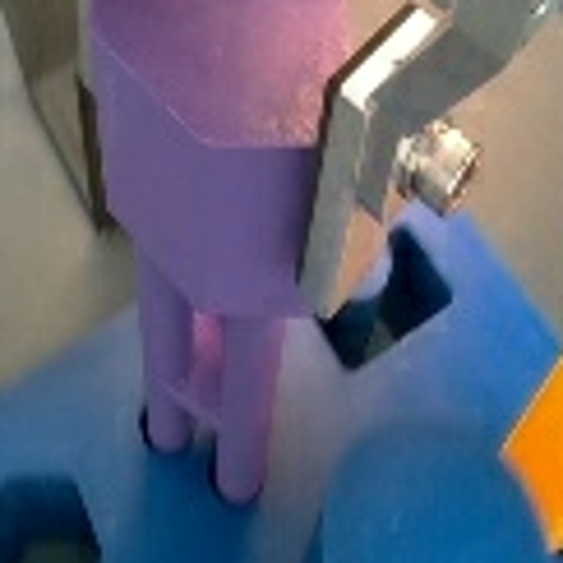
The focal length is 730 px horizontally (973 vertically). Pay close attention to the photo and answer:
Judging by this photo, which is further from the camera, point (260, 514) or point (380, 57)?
point (260, 514)

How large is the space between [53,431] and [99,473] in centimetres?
2.0

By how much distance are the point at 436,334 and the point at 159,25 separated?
0.16 metres

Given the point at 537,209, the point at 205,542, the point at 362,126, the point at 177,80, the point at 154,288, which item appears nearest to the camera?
the point at 362,126

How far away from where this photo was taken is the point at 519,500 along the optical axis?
137mm

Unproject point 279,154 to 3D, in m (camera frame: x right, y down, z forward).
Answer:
(-0.001, -0.017, 0.132)

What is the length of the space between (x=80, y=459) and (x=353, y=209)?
5.64 inches

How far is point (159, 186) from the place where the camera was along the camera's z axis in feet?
0.48

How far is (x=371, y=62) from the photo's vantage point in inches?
4.51

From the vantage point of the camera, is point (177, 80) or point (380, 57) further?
point (177, 80)

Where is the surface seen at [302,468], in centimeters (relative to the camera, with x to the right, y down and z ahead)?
(0.6, 4.6, 24.2)

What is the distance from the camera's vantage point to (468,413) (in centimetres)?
25.8

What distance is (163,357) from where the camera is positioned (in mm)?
212

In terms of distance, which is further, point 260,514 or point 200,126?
point 260,514

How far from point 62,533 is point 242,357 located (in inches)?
4.48

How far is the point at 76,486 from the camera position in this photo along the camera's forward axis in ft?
0.76

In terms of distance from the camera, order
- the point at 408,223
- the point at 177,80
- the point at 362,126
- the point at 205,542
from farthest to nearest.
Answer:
the point at 408,223, the point at 205,542, the point at 177,80, the point at 362,126

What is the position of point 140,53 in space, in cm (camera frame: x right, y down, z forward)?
(-2.7, -3.3, 13.8)

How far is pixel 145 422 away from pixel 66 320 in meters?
0.08

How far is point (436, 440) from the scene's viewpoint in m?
0.14

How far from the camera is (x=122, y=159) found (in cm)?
15.3

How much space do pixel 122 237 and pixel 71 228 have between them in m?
0.03

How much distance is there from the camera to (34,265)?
0.32 metres
